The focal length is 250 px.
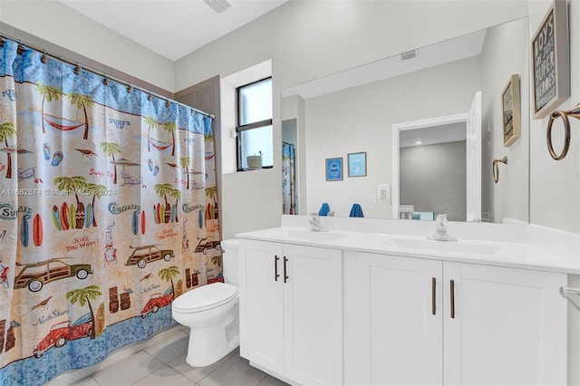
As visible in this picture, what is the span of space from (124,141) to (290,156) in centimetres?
126

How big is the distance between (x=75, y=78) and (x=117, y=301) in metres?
1.54

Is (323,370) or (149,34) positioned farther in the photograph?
(149,34)

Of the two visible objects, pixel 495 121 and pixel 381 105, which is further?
pixel 381 105

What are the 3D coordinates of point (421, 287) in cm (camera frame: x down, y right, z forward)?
(41, 57, 108)

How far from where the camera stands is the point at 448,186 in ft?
4.75

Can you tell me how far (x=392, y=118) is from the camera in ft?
5.22

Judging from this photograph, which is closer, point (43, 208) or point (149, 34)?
point (43, 208)

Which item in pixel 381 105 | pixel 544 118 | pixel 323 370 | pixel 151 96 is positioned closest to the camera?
pixel 544 118

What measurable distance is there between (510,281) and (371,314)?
568 mm

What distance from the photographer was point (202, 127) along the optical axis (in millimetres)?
2434

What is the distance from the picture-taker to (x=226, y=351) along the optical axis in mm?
1845

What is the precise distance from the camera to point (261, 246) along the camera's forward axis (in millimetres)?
1553

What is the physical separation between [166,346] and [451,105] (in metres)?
2.61

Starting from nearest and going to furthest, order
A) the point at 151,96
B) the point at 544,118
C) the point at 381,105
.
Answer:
the point at 544,118, the point at 381,105, the point at 151,96

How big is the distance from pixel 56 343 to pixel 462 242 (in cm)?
241

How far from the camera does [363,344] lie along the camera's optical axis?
1.22m

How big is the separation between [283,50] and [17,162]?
1.85 meters

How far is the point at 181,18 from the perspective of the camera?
83.3 inches

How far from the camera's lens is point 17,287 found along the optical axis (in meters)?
1.37

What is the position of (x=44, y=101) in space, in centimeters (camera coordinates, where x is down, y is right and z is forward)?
(-54, -145, 148)

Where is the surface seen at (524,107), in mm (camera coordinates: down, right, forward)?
(-418, 1144, 1222)

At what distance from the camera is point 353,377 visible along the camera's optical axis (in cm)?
126
